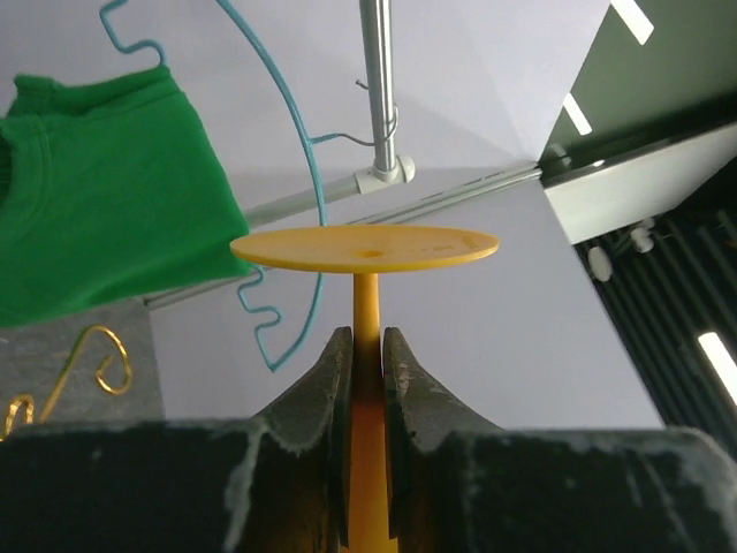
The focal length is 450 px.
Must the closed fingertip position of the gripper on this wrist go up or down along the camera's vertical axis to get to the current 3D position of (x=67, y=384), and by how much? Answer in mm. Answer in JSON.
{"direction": "down", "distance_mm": 144}

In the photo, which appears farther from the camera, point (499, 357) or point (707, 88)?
point (707, 88)

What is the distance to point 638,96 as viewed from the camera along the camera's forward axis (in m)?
1.48

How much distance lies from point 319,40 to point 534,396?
74.5 centimetres

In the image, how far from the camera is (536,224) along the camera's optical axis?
101.8cm

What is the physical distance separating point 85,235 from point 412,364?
13.67 inches

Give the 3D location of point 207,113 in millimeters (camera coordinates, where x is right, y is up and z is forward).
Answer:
(-217, 210, 578)

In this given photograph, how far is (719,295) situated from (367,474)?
273.9 cm

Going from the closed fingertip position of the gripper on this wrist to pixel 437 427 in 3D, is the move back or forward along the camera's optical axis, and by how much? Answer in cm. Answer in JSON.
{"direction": "back", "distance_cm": 7.8}

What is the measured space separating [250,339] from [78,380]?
0.35m

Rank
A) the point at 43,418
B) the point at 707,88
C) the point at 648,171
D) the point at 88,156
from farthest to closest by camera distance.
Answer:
the point at 648,171 → the point at 707,88 → the point at 43,418 → the point at 88,156

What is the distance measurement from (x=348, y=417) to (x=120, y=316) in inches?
36.18

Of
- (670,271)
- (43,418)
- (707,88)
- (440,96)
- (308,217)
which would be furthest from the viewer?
(670,271)

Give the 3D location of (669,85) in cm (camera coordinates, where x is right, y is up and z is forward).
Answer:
(96.2, 62.2, 145.4)

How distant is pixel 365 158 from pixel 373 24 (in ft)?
1.67

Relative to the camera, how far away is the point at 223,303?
1017 mm

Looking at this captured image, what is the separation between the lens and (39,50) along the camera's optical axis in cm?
43.6

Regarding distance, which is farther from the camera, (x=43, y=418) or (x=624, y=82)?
(x=624, y=82)

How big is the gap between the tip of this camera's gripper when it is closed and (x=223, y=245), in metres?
0.27

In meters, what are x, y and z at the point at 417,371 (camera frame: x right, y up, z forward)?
(0.010, -0.022, 0.103)

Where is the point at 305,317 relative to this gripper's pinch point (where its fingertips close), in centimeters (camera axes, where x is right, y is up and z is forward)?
(-15.1, -7.2, 84.2)

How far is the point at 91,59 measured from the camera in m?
0.46

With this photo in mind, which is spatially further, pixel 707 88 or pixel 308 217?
pixel 707 88

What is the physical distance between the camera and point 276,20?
49.2 cm

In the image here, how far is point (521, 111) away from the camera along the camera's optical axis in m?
0.83

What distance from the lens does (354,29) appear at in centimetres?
53.8

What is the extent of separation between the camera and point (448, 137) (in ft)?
2.72
